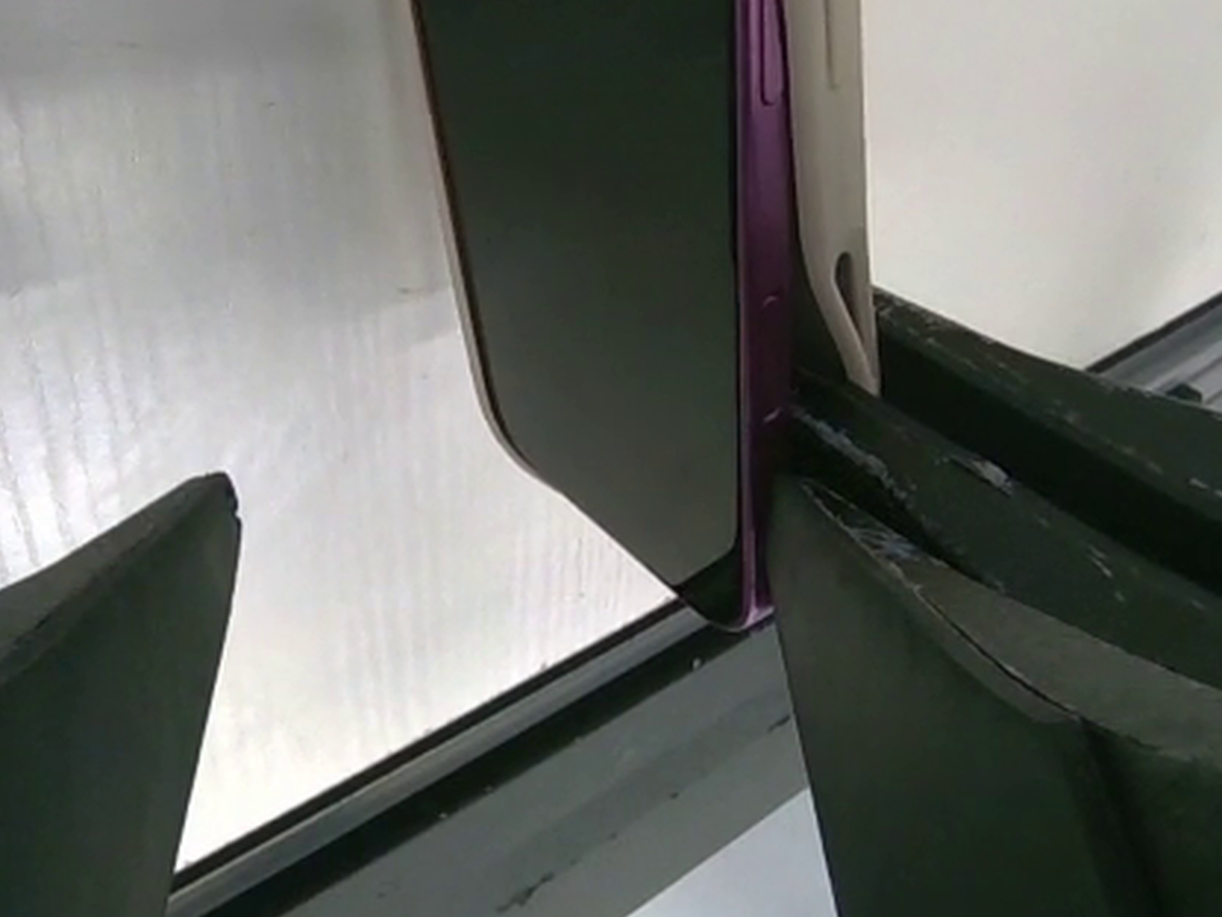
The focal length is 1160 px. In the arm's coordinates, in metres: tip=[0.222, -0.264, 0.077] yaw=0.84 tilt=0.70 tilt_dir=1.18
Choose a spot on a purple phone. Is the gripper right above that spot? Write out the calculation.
Purple phone: pixel (580, 86)
Where the gripper would land: (252, 275)
Offset right in the picture: about 0.022 m
Offset up in the picture: about 0.047 m
Picture right, in the arm's axes = (cos(yaw), sin(yaw)) = (cos(0.84), sin(0.84)) = (0.667, 0.745)
Picture up, in the arm's axes = (-sin(yaw), cos(yaw)) = (-0.745, 0.667)
Move = offset right * picture right + offset up * picture up = 0.022 * (0.667, 0.745) + 0.047 * (-0.745, 0.667) = (-0.020, 0.048) m
Goal = tip + move = (0.222, -0.264) + (-0.020, 0.048) = (0.202, -0.216) m
Distance to move = sqrt((-0.020)^2 + 0.048^2) = 0.052 m
Lined up (within 0.02 m)? 0.052 >= 0.02, so no
